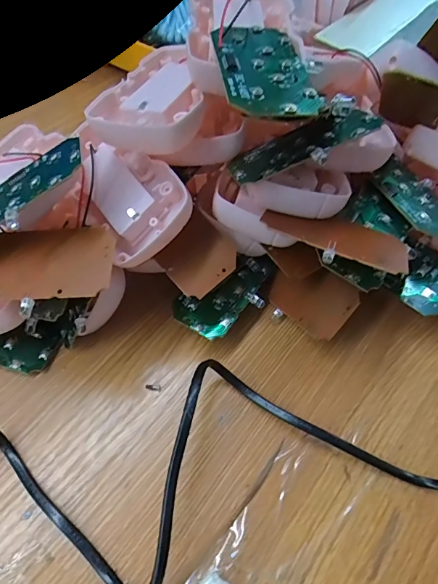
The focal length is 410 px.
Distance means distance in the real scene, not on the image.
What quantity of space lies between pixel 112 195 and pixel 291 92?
10.3 centimetres

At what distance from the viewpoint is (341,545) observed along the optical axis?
0.633ft

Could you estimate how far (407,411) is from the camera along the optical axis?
0.229m

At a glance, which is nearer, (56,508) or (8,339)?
(56,508)

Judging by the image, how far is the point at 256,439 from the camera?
22.0 centimetres

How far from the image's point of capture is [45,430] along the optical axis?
0.217 m

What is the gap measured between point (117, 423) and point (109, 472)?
24mm

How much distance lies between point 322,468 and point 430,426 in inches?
2.63

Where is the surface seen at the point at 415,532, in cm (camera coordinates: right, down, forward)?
(9.4, 11.5, 19.6)

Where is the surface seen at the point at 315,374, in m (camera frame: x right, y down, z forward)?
(0.057, 0.049, 0.241)

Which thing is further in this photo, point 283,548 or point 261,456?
point 261,456

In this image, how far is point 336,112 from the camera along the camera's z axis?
0.677 feet

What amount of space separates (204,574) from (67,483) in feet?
0.255

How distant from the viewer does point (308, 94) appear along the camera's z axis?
16.6cm

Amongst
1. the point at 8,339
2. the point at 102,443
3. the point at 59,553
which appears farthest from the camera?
the point at 8,339

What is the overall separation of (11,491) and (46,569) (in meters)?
0.040

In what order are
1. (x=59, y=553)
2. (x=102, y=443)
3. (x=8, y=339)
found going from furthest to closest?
(x=8, y=339), (x=102, y=443), (x=59, y=553)

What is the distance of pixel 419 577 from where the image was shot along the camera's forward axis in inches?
7.35

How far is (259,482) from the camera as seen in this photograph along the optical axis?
0.207m

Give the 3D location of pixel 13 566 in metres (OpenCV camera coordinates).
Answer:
(-0.092, 0.123, 0.184)

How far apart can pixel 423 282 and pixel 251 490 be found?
0.156m

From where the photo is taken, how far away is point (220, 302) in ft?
0.801
